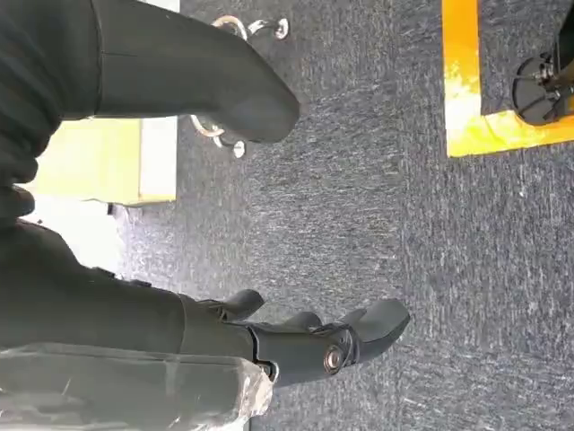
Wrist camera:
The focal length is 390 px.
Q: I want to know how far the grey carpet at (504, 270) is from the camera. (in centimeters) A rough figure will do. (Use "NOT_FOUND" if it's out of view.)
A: 55 centimeters
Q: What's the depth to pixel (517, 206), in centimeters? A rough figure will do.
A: 54 centimeters
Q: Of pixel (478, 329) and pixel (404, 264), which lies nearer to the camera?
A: pixel (478, 329)
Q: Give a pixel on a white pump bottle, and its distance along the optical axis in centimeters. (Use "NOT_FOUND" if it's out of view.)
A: NOT_FOUND
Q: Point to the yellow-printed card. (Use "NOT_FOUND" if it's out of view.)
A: NOT_FOUND
